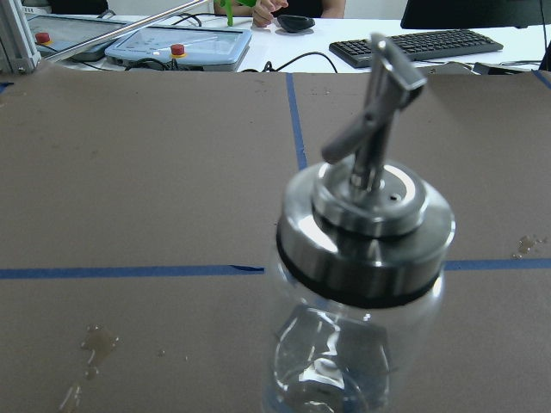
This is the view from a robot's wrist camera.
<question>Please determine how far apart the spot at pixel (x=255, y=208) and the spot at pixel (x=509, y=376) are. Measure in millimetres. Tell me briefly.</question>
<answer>About 233 mm apart.</answer>
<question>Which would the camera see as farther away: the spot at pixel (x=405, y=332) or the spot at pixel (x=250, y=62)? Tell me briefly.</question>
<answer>The spot at pixel (x=250, y=62) sits farther back.</answer>
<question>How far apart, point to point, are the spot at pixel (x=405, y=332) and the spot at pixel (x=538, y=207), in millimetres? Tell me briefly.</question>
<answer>About 344 mm, straight-line.</answer>
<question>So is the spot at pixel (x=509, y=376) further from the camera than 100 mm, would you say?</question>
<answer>Yep</answer>
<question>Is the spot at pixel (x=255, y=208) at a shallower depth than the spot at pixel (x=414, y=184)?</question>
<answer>Nope</answer>
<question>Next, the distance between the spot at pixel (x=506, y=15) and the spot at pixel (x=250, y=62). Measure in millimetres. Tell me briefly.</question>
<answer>Just about 522 mm.</answer>
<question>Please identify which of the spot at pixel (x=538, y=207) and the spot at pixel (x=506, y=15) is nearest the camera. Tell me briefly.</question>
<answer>The spot at pixel (x=538, y=207) is closer.</answer>
